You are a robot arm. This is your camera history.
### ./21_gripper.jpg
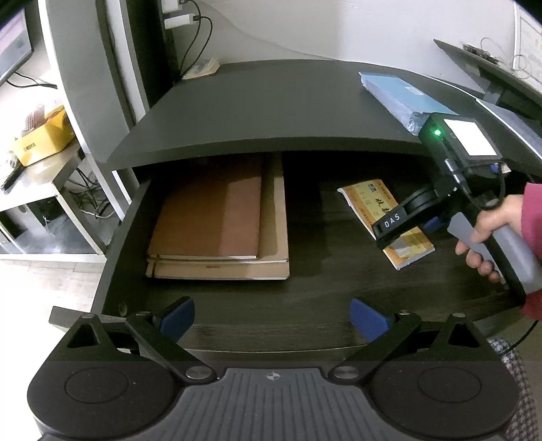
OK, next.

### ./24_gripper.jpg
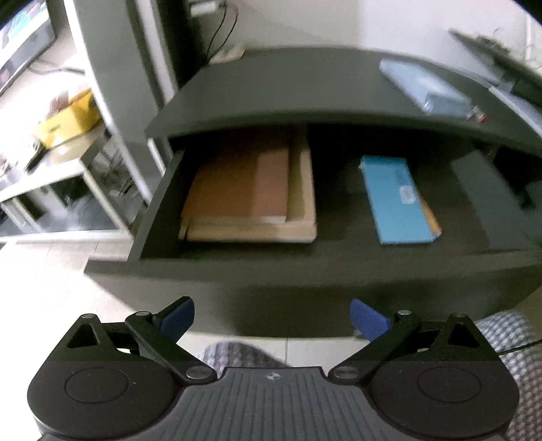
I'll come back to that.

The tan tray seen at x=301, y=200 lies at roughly 345 millimeters from the camera.
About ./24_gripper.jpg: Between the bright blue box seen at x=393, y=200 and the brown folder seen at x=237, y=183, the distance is 235 millimeters.
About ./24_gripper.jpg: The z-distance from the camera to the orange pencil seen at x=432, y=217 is 332 millimeters.
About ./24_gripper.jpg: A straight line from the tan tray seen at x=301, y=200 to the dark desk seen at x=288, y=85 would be 186 millimeters long.
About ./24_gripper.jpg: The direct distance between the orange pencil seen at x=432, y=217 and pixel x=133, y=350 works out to 396 millimeters.
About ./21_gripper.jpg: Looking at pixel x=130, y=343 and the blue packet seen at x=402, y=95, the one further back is the blue packet seen at x=402, y=95.
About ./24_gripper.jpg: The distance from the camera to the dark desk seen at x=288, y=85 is 340 millimeters.
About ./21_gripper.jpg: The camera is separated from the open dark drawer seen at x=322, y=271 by 315 millimeters.
